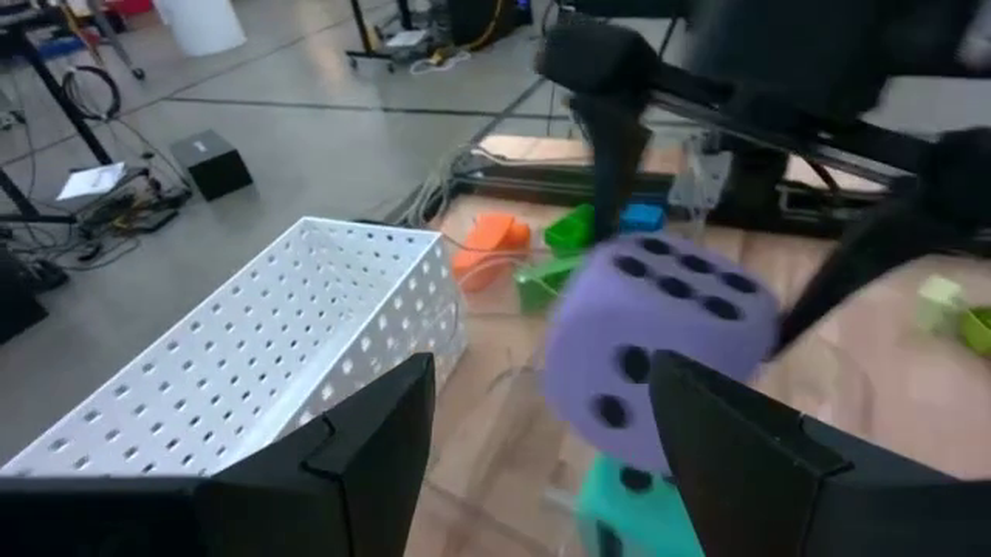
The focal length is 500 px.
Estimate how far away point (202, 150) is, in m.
3.066
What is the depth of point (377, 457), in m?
0.070
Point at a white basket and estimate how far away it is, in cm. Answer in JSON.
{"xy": [342, 300], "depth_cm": 49.0}
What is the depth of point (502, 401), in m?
0.408
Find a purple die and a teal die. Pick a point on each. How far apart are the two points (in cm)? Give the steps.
Purple die: at (658, 294), depth ≈ 18.9 cm
Teal die: at (635, 525), depth ≈ 24.0 cm
Offset across the image ≈ 11.3 cm
Depth offset = 24.0 − 18.9 = 5.1 cm
Total distance = √(offset across the image² + depth offset²) = √(11.3² + 5.1²) = 12.4 cm
